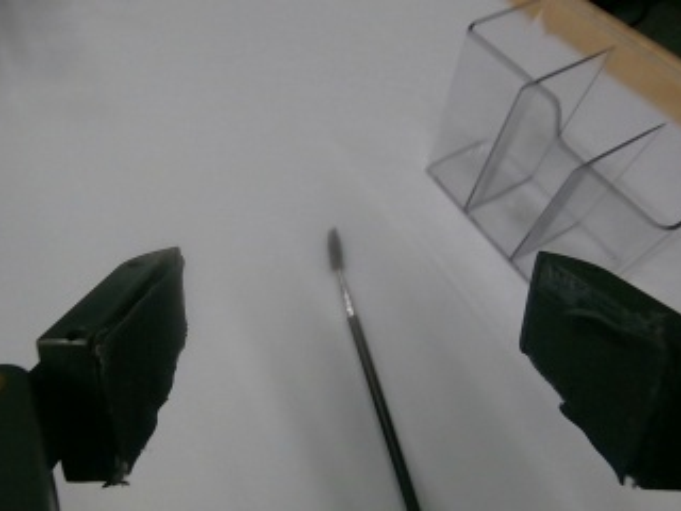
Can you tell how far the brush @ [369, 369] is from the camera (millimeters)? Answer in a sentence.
Along the camera's viewing axis, the brush @ [369, 369] is 238 millimetres out.
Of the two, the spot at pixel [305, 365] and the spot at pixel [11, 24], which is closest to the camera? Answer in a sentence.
For the spot at pixel [305, 365] versus the spot at pixel [11, 24], closer to the camera is the spot at pixel [305, 365].
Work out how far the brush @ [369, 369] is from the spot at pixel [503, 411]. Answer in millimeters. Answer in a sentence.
The straight-line distance between the brush @ [369, 369] and the spot at pixel [503, 411] is 68 millimetres.
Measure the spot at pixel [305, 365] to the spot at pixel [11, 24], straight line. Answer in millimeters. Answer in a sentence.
Going straight from the spot at pixel [305, 365] to the spot at pixel [11, 24] covers 388 millimetres.
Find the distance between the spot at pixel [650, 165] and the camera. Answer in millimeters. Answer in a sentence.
From the viewpoint of this photo, the spot at pixel [650, 165] is 329 millimetres away.
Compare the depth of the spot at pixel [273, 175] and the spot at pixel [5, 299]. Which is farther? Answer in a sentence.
Between the spot at pixel [273, 175] and the spot at pixel [5, 299], the greater distance from the camera belongs to the spot at pixel [273, 175].
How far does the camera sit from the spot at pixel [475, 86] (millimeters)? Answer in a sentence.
Measured from the camera, the spot at pixel [475, 86] is 240 millimetres away.
